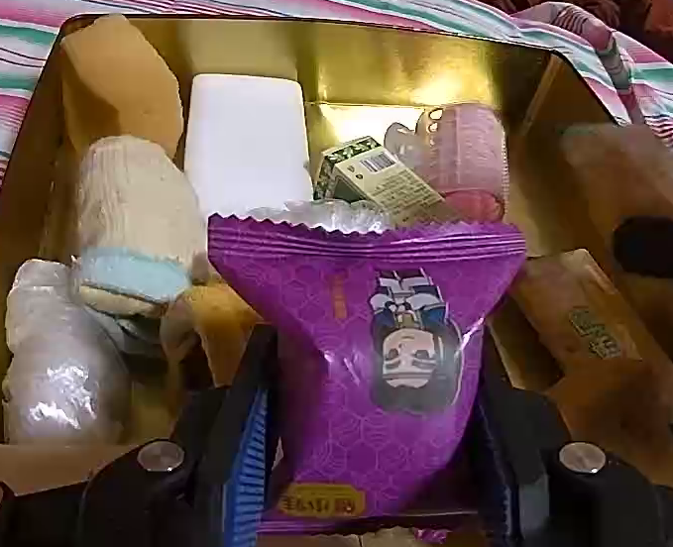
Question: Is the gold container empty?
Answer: No, it holds several items

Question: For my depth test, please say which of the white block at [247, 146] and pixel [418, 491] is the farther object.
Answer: the white block at [247, 146]

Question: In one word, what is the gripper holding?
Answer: Packet

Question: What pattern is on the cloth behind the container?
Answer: Colourful stripes

